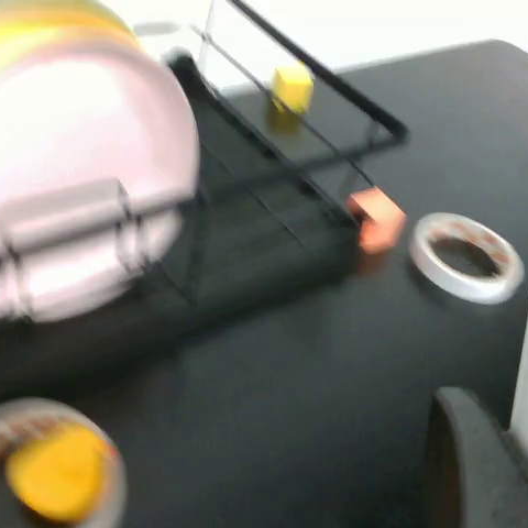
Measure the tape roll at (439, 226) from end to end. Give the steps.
Physical size ≈ 10.9 cm
Edge pixels: (414, 233), (518, 285)
Size in the image = √((518 - 414)² + (285 - 233)²) = 116 px
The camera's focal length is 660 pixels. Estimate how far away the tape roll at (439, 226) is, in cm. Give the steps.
Depth = focal length × physical size / size in the image = 660 × 10.9 / 116 = 62.0 cm
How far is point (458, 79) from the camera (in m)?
0.988
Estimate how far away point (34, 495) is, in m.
0.385
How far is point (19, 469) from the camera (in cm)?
40.5
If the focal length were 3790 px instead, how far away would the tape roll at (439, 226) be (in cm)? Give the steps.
Depth = focal length × physical size / size in the image = 3790 × 10.9 / 116 = 356.1 cm
